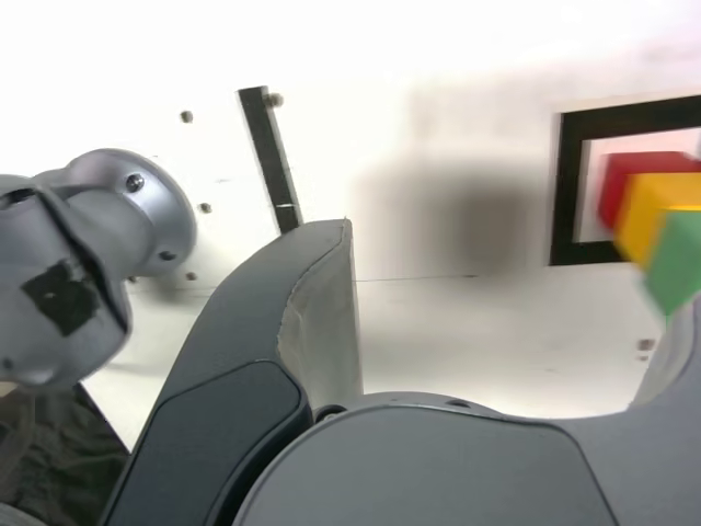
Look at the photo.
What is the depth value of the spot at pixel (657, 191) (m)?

Its depth is about 0.204 m.

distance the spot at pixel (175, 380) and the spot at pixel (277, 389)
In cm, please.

Close to 1.9 cm.

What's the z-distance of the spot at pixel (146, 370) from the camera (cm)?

Maybe 43.7 cm.

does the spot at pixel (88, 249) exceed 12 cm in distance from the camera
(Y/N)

Y.

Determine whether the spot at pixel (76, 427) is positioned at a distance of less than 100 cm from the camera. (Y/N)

Y.

